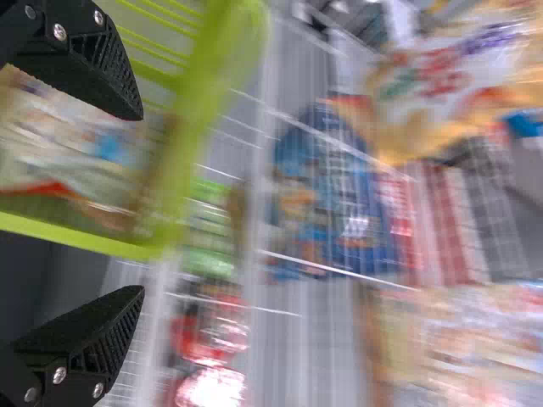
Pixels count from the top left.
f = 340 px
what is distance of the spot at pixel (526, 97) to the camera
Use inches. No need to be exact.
14 in
